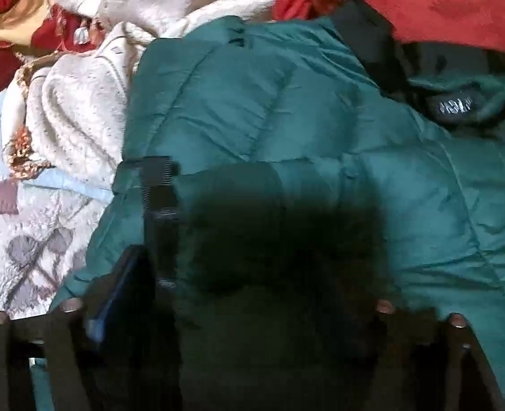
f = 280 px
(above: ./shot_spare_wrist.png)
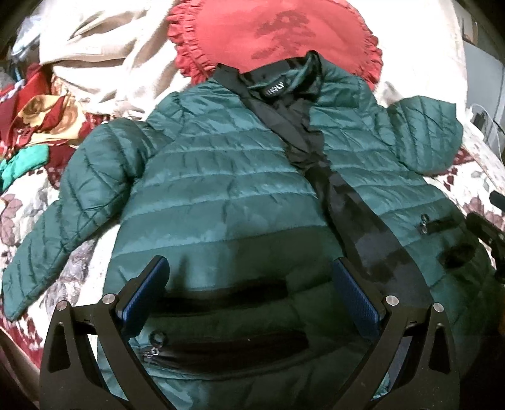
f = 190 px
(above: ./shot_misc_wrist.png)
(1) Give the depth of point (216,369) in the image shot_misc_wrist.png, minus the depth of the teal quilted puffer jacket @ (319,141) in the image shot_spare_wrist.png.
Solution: -0.056 m.
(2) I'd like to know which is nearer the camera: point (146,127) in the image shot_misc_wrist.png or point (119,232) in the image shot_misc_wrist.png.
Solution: Point (119,232) in the image shot_misc_wrist.png.
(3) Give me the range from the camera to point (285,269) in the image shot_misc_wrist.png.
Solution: ~0.148 m.
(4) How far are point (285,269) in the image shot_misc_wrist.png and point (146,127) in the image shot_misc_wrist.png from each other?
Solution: ~0.295 m.
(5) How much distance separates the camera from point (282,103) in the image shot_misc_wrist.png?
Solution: ~0.335 m.
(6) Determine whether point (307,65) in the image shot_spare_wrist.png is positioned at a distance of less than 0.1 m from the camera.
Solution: No.
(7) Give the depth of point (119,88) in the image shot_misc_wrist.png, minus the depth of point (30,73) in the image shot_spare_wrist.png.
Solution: 0.128 m.
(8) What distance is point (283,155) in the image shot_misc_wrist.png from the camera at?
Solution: ~0.280 m.
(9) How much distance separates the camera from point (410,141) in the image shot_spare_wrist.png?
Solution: ~0.154 m.
